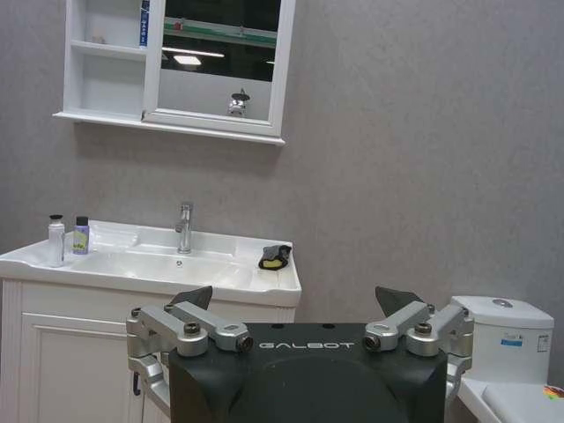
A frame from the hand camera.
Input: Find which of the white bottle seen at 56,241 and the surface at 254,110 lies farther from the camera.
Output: surface at 254,110
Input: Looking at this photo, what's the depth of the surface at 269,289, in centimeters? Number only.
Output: 90.2
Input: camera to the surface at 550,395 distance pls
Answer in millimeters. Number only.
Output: 1141
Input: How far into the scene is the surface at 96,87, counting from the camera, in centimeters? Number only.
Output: 124.8
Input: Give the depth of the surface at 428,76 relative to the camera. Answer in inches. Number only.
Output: 50.3
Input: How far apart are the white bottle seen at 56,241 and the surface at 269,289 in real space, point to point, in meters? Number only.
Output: 0.614
